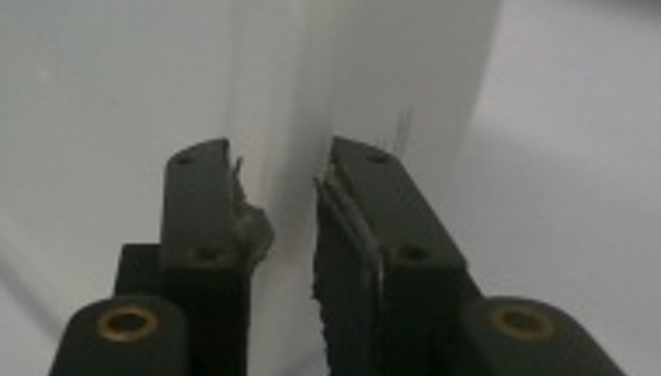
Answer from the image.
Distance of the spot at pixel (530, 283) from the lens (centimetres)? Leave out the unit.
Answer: 17.3
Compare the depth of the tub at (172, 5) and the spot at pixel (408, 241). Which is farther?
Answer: tub at (172, 5)
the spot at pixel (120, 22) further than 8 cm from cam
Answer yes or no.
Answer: yes
